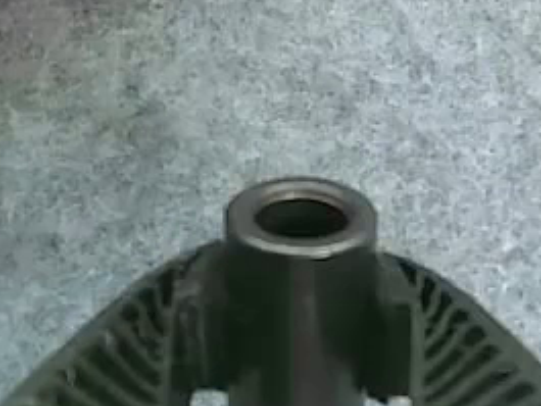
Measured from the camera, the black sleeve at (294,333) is 12 centimetres away.
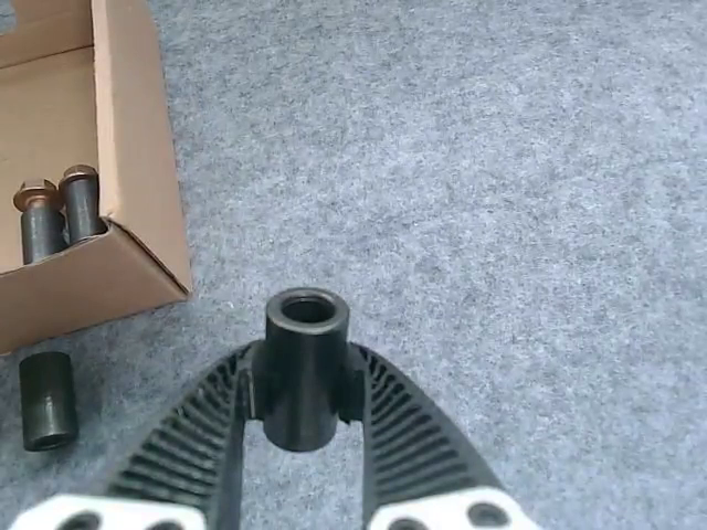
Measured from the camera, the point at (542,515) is 17 centimetres away.
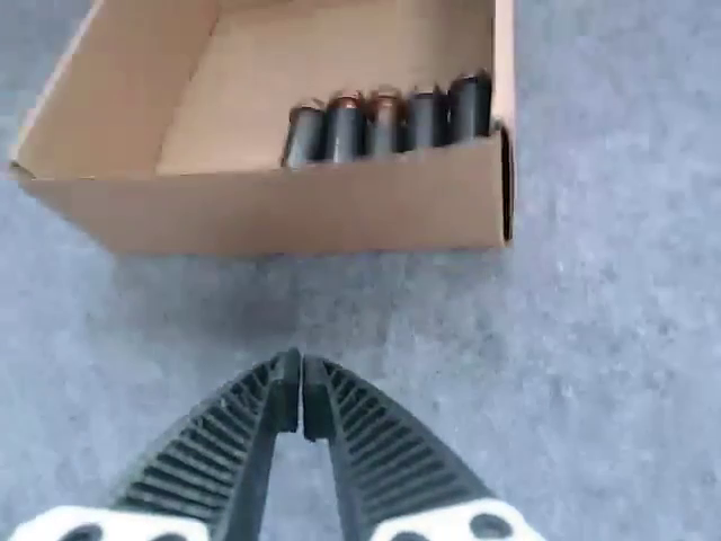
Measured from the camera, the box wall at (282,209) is 19 centimetres away.
